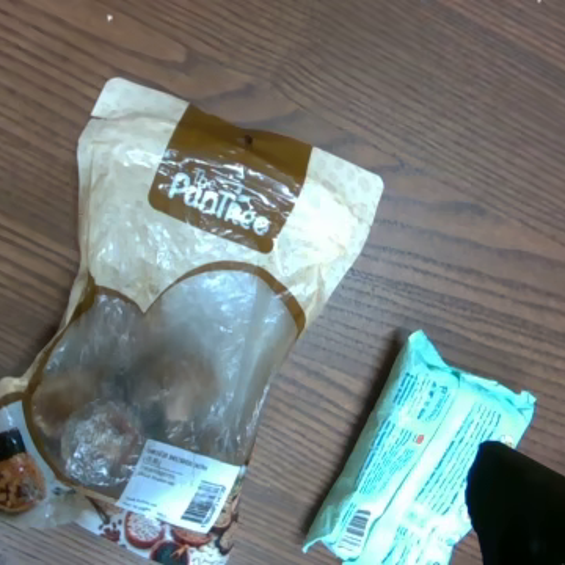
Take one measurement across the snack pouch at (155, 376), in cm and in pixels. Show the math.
Real span ≈ 20.8 cm
Edges: (99, 534), (243, 131)
Span in pixels = √((243 - 99)² + (534 - 131)²) = 428 px
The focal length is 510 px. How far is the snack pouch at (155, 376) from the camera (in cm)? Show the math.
Depth = focal length × real span / span in pixels = 510 × 20.8 / 428 = 24.8 cm
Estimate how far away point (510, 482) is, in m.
0.083
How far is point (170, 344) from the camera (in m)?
0.241
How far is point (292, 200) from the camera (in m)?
0.258
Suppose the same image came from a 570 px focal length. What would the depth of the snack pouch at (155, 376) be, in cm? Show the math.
Depth = focal length × real span / span in pixels = 570 × 20.8 / 428 = 27.7 cm
